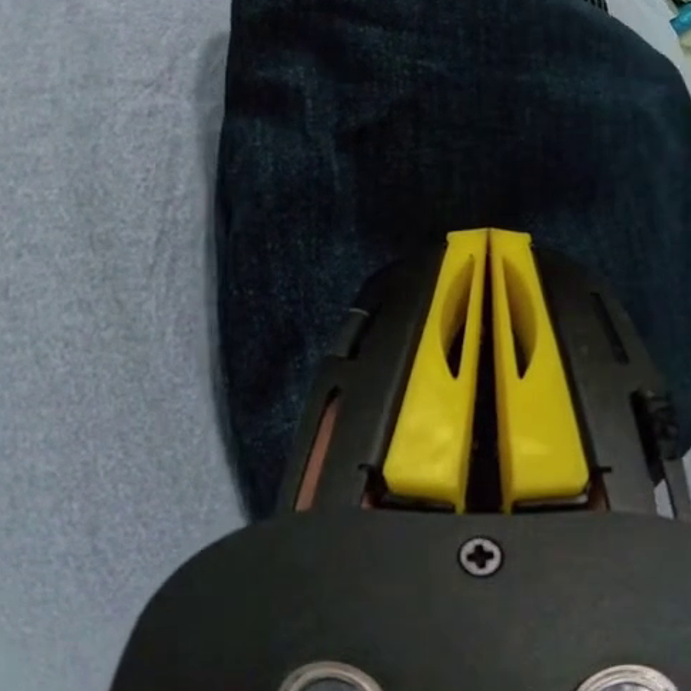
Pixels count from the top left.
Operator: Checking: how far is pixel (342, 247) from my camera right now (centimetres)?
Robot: 13.5
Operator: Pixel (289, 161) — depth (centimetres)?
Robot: 12.0
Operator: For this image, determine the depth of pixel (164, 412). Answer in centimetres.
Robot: 13.8
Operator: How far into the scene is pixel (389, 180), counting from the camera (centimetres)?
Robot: 13.7
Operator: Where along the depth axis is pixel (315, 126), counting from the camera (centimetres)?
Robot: 12.3
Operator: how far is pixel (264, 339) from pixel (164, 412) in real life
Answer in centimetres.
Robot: 4.8
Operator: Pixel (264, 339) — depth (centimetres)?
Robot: 12.4
